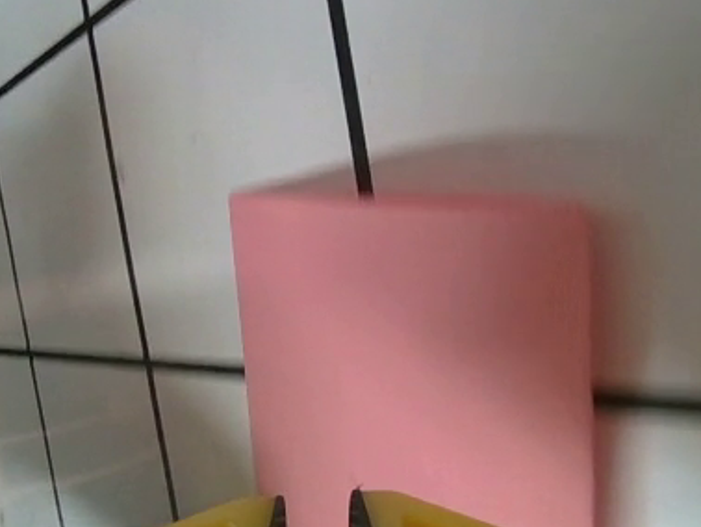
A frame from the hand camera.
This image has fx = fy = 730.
<question>Need depth of the pink sheet at (x=416, y=346) from the camera. (in cm)</question>
<answer>13.5 cm</answer>
<question>How much further away from here is the spot at pixel (x=128, y=392) than the spot at pixel (x=625, y=357)? (in cm)</question>
<answer>11.7 cm</answer>
<question>What's the length of the vector from the spot at pixel (x=290, y=134) to the pink sheet at (x=416, y=346)? (in cm)</question>
<answer>5.1 cm</answer>
<question>Depth to the spot at pixel (x=102, y=251), please. (in cm)</question>
<answer>22.1 cm</answer>
<question>Depth estimate for the spot at pixel (x=368, y=117), please. (in cm)</question>
<answer>13.4 cm</answer>
